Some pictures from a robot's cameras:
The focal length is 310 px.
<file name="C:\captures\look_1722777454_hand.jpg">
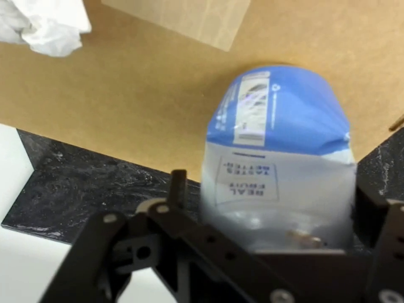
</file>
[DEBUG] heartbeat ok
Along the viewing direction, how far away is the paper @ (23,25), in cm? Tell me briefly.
Close to 15.7 cm.
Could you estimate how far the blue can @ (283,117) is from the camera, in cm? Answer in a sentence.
The depth is 14.4 cm.
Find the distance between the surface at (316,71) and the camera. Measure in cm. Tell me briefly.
Approximately 17.8 cm.
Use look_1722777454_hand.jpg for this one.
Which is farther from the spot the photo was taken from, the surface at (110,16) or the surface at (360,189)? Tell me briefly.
the surface at (110,16)
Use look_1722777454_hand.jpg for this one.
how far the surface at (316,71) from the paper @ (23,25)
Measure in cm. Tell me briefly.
approx 15.9 cm
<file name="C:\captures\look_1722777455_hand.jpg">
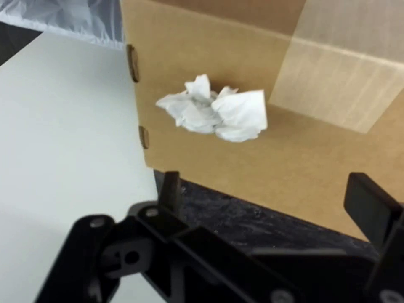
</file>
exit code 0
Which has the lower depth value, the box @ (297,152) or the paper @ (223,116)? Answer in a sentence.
The paper is nearer.
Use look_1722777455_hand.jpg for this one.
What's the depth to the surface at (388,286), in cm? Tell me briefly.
Depth: 7.3 cm.
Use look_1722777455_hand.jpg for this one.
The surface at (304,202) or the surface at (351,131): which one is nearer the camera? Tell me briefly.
The surface at (351,131), it seems.
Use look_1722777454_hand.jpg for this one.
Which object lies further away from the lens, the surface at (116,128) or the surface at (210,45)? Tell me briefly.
Farther: the surface at (116,128)
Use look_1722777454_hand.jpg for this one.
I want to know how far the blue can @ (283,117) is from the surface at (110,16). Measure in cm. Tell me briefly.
Close to 11.3 cm.
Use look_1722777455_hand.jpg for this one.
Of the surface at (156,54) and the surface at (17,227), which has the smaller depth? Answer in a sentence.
The surface at (156,54) is nearer the lens.
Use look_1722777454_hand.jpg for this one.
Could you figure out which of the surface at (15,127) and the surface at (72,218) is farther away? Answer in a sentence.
The surface at (72,218) is the farther one.
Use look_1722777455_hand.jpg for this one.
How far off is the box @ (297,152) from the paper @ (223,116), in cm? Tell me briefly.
8.4 cm or so.
